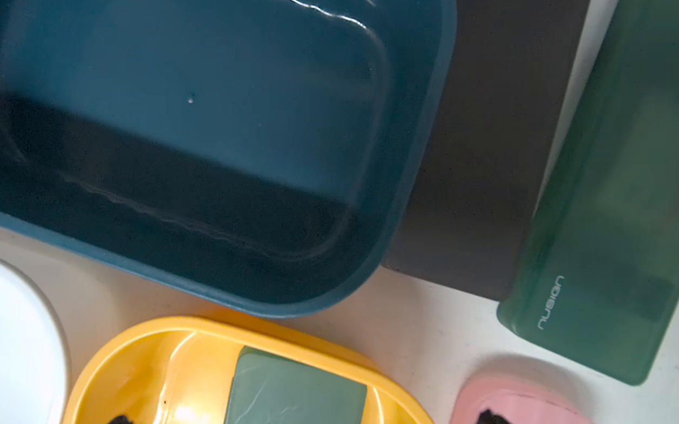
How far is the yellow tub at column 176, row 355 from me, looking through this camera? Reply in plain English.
The camera is separated from the yellow tub at column 176, row 355 by 19.9 centimetres.

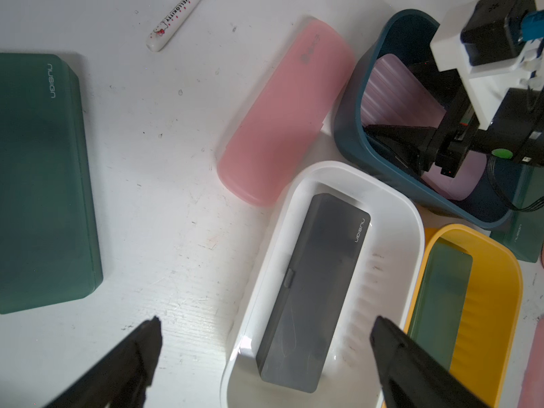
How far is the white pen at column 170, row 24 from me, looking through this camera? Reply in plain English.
The camera is separated from the white pen at column 170, row 24 by 22.5 centimetres.

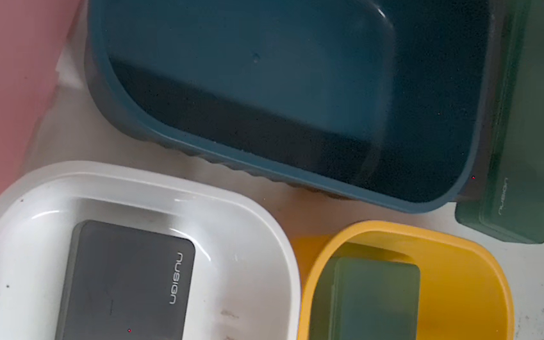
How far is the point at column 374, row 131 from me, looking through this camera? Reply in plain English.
The camera is separated from the point at column 374, row 131 by 35.9 centimetres.

